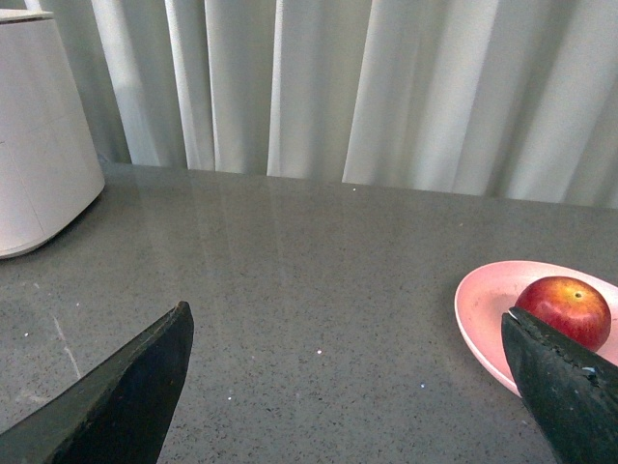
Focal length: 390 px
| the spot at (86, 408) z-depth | 64mm |
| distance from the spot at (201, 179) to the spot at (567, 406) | 768mm |
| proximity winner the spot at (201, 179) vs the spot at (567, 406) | the spot at (567, 406) |
